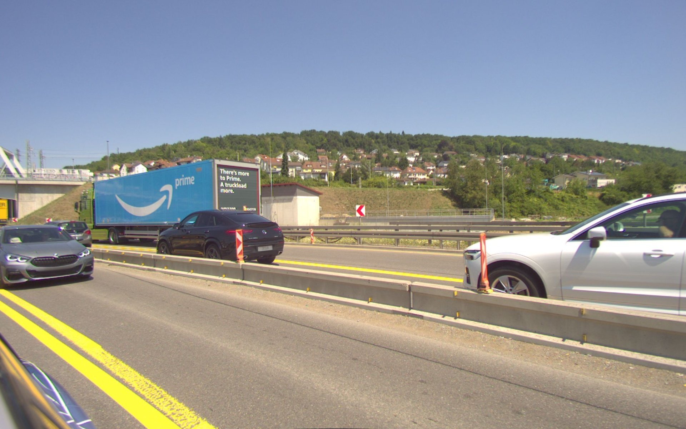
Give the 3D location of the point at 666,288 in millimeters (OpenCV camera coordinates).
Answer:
(3477, 773, 3763)

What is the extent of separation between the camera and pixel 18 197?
6540 centimetres

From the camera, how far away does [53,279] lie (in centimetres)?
921

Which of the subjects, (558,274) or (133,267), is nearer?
(558,274)

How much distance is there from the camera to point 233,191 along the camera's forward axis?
15.5 metres

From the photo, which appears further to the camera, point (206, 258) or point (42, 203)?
point (42, 203)

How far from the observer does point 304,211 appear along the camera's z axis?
124 feet

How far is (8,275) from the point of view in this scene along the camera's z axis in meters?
8.64

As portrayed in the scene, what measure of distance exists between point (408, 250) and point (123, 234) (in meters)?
17.5

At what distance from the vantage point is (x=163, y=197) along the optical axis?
18161mm

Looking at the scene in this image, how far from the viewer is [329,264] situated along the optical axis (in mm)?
10735

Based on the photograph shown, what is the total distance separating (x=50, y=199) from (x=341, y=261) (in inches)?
3107

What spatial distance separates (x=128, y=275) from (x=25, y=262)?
7.33 ft

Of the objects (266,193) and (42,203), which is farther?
(42,203)

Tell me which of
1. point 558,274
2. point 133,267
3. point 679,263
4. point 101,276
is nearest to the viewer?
point 679,263

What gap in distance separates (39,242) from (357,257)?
8905 millimetres

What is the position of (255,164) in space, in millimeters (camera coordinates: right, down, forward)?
(-3830, -2172, 16533)

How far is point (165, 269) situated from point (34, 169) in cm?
9302

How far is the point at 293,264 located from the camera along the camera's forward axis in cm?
1088

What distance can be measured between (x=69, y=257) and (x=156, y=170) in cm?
998

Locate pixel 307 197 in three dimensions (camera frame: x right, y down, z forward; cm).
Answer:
(-330, -164, 3850)

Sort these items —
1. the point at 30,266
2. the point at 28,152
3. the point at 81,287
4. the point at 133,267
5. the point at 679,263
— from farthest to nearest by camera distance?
the point at 28,152 > the point at 133,267 > the point at 30,266 > the point at 81,287 > the point at 679,263

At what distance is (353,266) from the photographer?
33.0ft
